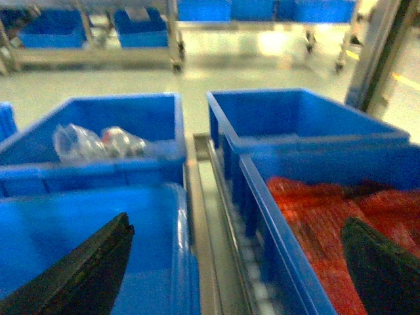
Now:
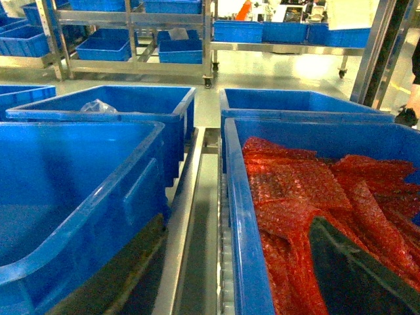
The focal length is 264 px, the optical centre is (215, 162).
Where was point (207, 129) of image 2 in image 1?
[194, 136]
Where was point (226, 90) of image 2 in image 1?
[215, 96]
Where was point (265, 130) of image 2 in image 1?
[284, 166]
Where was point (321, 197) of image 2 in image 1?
hidden
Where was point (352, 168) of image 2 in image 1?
[384, 208]
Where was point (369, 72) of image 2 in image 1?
[367, 73]
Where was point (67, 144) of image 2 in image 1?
[63, 221]
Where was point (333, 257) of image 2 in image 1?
on the gripper
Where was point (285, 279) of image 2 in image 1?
out of view
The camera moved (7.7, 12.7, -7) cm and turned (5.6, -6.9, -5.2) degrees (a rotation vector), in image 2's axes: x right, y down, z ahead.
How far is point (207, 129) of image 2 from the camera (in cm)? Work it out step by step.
In image 1: (194, 136)
Lens distortion: small
Without the rotation = (194, 136) rotated by (-5.6, 6.9, 5.2) degrees = (227, 162)
Disparity in y = 162 - 129 = 33 px
Pixels from centre = 162 - 162 = 0 px
Depth = (focal length * move down - pixels from centre * move ahead) / disparity = (264 * 12.7 - 0 * (-7)) / 33 = (3352.8 - 0) / 33 = 3352.8 / 33 = 101.6 cm
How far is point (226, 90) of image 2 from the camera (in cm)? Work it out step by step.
In image 1: (215, 96)
Lens distortion: small
Without the rotation = (215, 96) rotated by (-5.6, 6.9, 5.2) degrees = (251, 124)
Disparity in y = 124 - 90 = 34 px
Pixels from centre = 124 - 162 = -38 px
Depth = (focal length * move down - pixels from centre * move ahead) / disparity = (264 * 12.7 - (-38) * (-7)) / 34 = (3352.8 - 266) / 34 = 3086.8 / 34 = 90.8 cm
